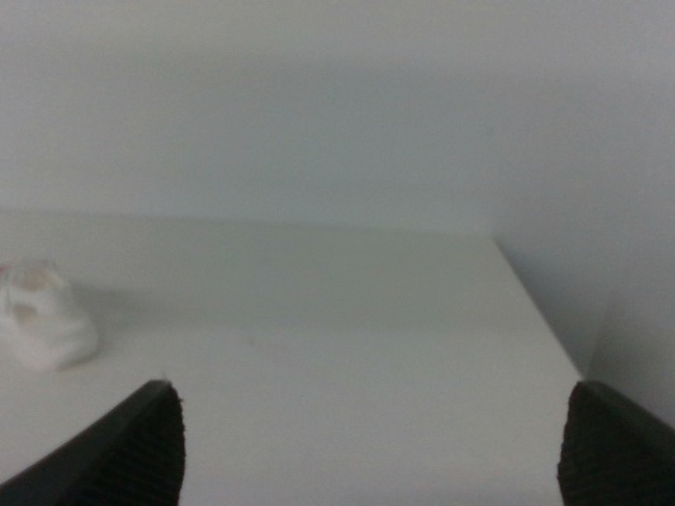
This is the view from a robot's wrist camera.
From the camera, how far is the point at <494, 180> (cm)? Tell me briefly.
The point at <494, 180> lies at roughly 64.9 cm from the camera.

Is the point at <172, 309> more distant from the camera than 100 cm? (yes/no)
no

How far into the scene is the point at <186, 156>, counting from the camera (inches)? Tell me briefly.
The camera is separated from the point at <186, 156> by 24.4 in.

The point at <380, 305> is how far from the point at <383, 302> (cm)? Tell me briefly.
From the point at <383, 302> to the point at <380, 305> it is 0.6 cm.

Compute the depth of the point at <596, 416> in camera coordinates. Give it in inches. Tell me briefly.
Measured from the camera, the point at <596, 416> is 4.2 in away.

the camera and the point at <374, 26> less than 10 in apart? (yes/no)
no

